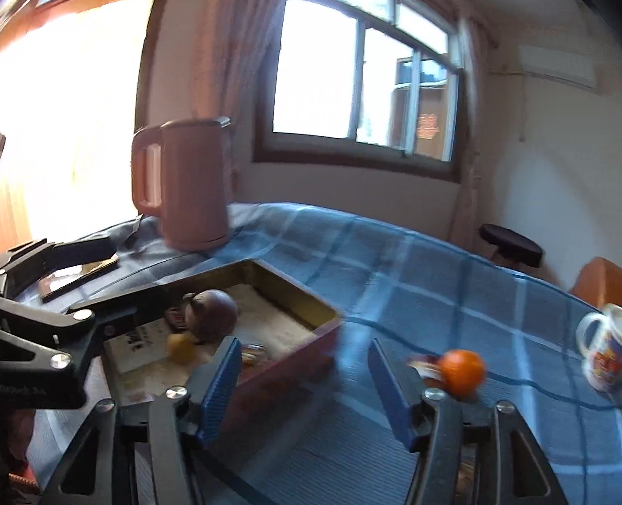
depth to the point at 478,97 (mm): 1554
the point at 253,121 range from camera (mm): 1057
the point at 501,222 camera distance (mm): 1926
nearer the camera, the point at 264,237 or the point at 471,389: point at 471,389
